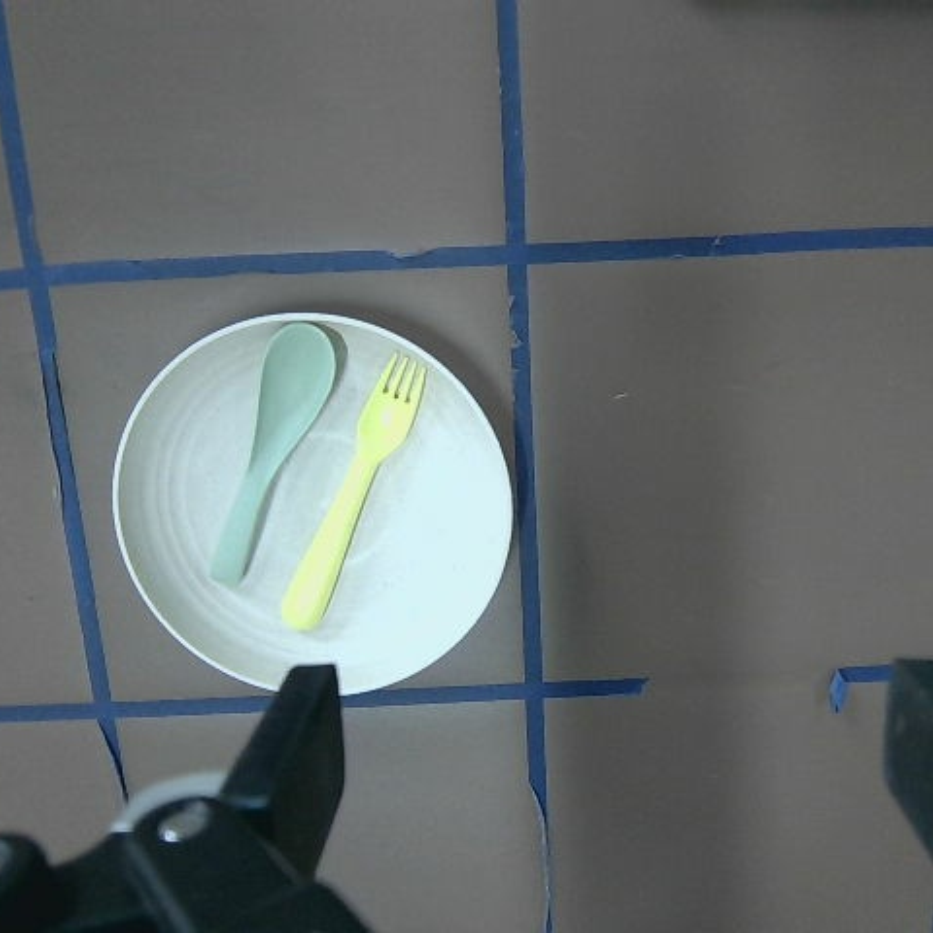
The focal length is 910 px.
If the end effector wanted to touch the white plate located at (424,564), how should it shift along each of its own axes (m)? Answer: 0.084 meters left, 0.082 meters down, 0.315 meters forward
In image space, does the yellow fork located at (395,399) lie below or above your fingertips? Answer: above
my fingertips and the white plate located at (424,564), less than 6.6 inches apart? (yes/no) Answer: no
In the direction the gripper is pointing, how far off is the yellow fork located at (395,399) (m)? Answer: 0.305 meters
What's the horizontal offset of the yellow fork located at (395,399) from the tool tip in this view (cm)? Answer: 9.5 centimeters left
